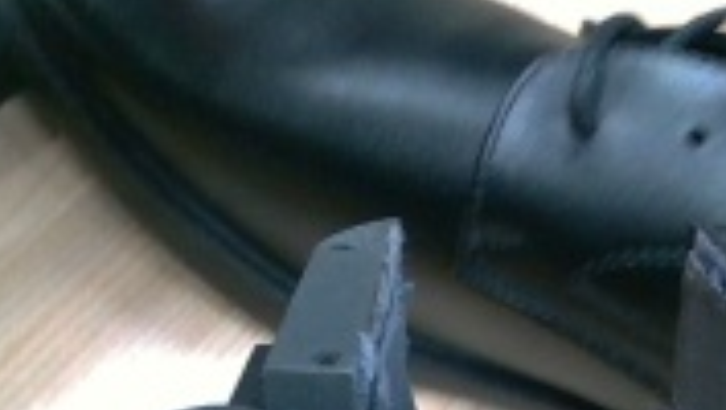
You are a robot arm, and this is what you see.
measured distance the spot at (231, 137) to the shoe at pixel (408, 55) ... 39 mm
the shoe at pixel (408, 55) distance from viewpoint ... 176 mm
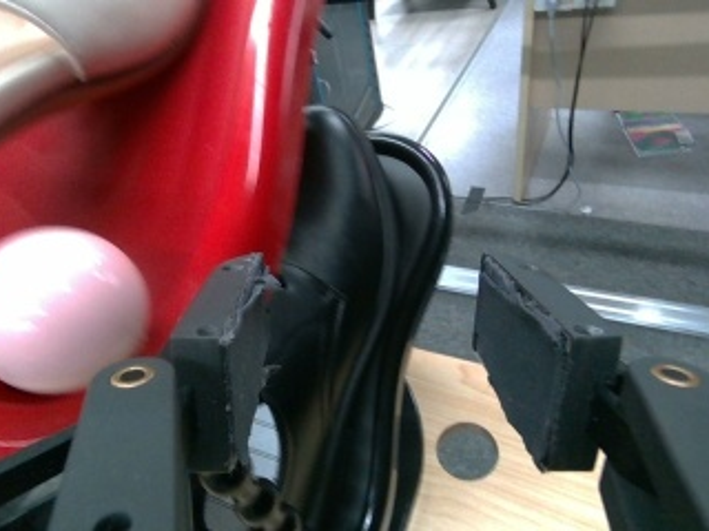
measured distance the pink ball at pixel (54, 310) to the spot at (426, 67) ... 2585 mm
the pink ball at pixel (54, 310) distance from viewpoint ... 86 mm
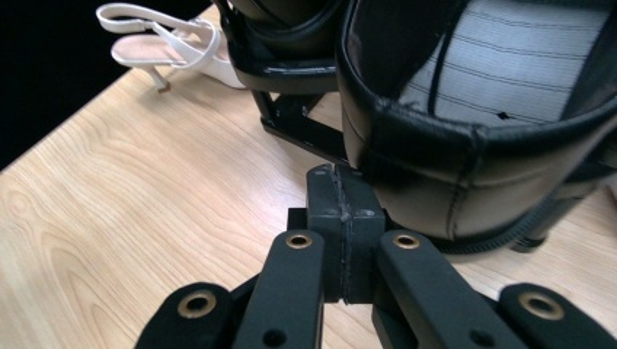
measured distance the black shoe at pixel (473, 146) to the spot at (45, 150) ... 505 mm
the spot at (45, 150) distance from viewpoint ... 405 mm
